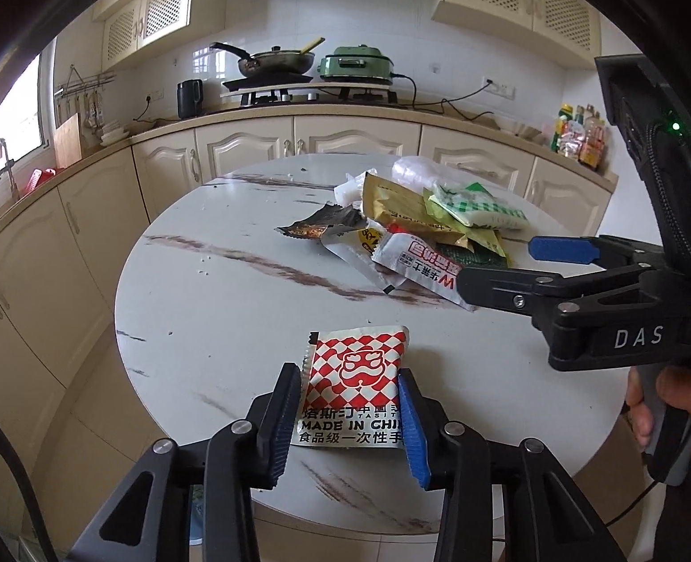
<question>Say which is nearer to the lens: pixel (494, 222) or pixel (203, 121).</question>
<answer>pixel (494, 222)</answer>
<question>So how far away from us is pixel (445, 281) in this picture?</question>
<answer>8.7 inches</answer>
<question>Figure out the depth difference between pixel (139, 263) and the closer pixel (252, 383)</question>
<answer>3.6 inches</answer>
<question>Pixel (201, 356) vs pixel (332, 69), which is nearer the lens?</question>
<answer>pixel (201, 356)</answer>
